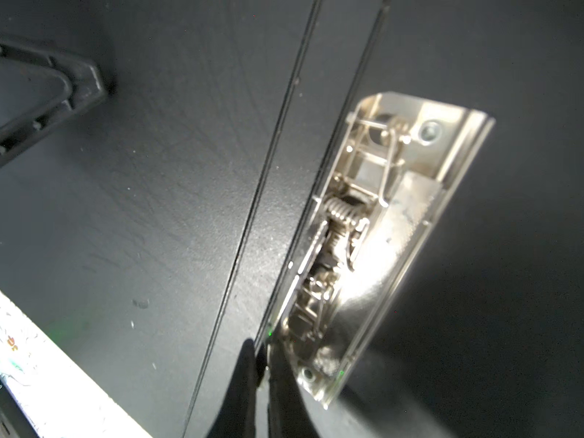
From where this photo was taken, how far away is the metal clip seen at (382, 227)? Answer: 79 mm or so.
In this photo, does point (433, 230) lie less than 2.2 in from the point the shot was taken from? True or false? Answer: false
